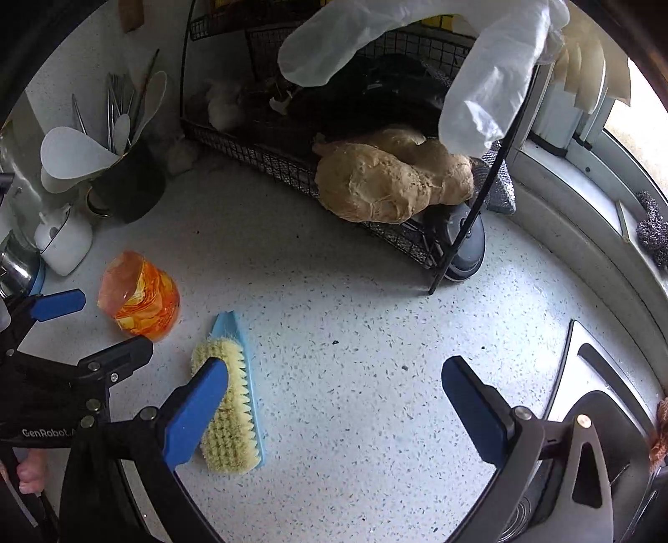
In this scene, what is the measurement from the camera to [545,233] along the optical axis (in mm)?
192

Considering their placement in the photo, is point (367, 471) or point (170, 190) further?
point (170, 190)

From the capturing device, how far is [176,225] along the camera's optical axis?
221 millimetres

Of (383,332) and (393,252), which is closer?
(383,332)

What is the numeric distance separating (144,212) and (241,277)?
18.7 cm

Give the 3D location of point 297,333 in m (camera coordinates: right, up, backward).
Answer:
(-0.026, -0.034, -0.169)

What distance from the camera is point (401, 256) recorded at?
7.71 inches

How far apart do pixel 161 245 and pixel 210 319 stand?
0.110m

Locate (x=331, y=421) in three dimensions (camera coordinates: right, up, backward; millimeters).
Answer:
(-3, -86, -141)

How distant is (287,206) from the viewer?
0.736 ft

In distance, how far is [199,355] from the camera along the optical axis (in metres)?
0.145

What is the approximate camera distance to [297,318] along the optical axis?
6.88 inches

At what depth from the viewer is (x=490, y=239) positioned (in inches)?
8.06

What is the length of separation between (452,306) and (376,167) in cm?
11.7

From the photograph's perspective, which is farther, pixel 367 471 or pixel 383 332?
pixel 383 332

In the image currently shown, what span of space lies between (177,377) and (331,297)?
13.3cm

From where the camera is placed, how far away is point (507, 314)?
170 millimetres

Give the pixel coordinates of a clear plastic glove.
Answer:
(485, 87)
